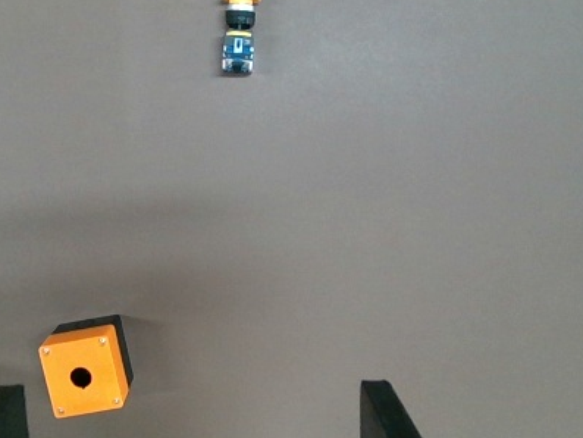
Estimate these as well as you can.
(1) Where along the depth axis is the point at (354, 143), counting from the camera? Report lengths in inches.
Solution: 23.9
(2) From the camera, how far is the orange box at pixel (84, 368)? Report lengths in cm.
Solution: 56.9
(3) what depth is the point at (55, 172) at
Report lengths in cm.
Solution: 58.1
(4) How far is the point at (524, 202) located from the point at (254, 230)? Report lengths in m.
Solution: 0.290
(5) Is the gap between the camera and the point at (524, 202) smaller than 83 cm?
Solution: yes
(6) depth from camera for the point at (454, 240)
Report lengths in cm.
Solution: 63.5
